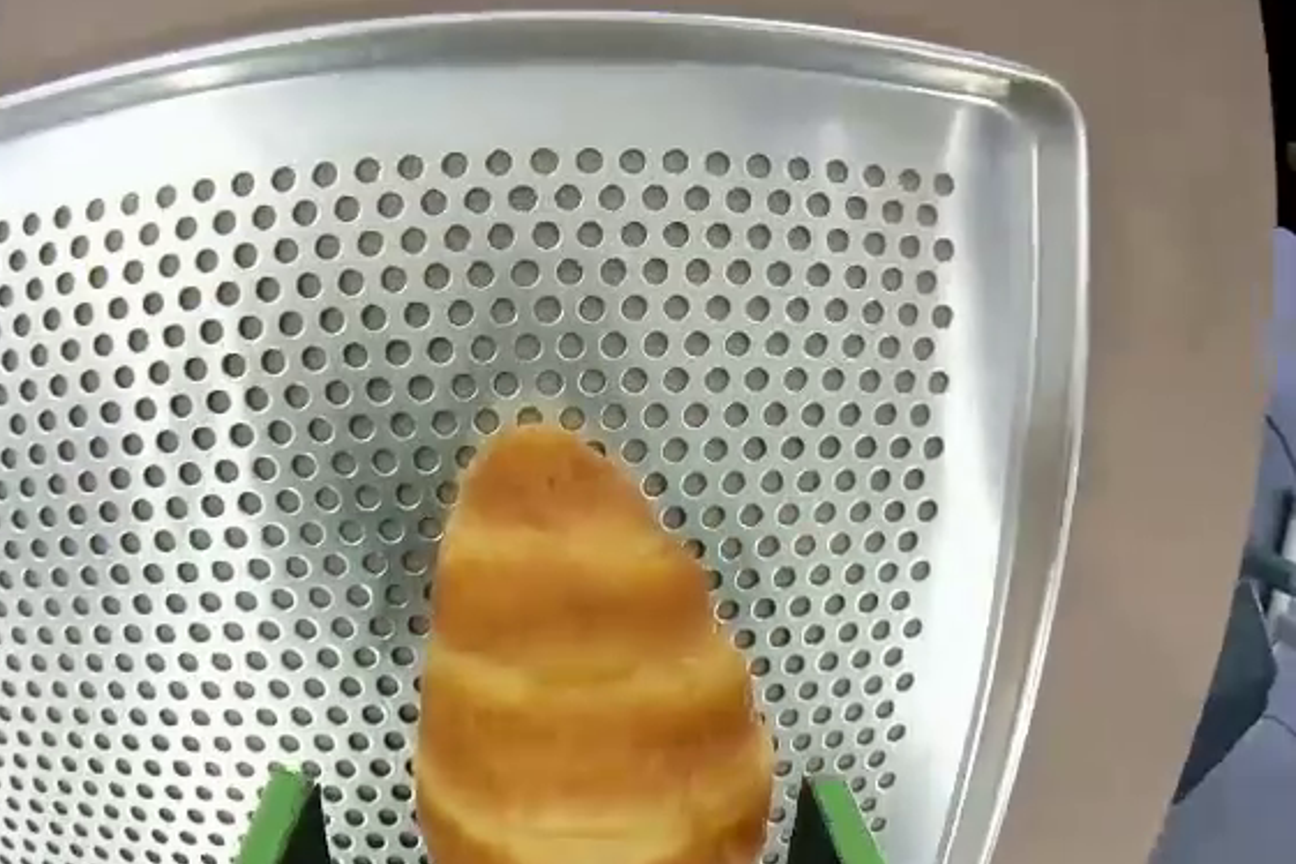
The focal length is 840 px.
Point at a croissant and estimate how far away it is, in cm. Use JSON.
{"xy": [590, 738], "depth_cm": 13.2}
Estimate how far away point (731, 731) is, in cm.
14.1
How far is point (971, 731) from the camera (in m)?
0.19
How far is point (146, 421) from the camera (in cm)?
15.4
